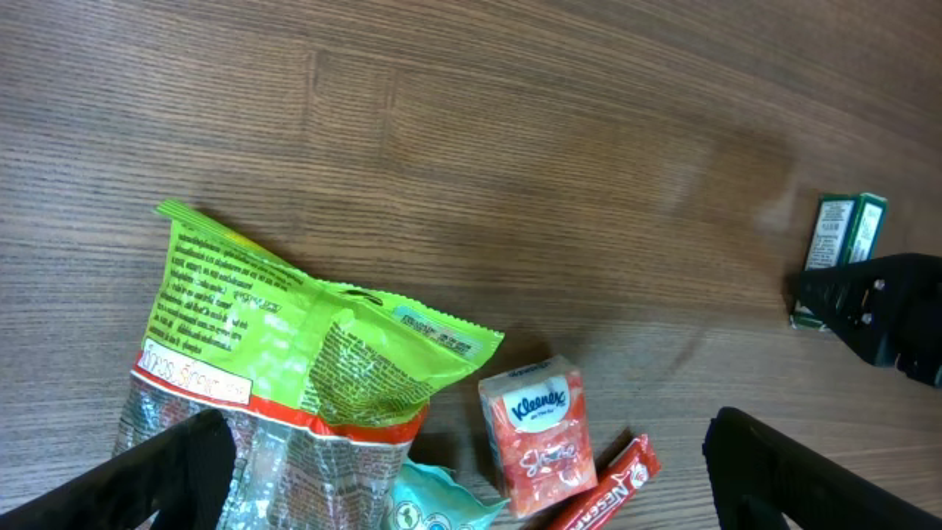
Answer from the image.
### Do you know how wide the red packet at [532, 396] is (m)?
roughly 0.05 m

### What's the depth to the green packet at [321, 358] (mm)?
roughly 186 mm

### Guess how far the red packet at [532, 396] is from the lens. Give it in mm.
roughly 243 mm

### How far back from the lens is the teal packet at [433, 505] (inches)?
roughly 9 in

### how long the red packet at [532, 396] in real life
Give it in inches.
roughly 3 in

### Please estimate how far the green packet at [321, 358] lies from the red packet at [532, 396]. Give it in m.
roughly 0.11 m

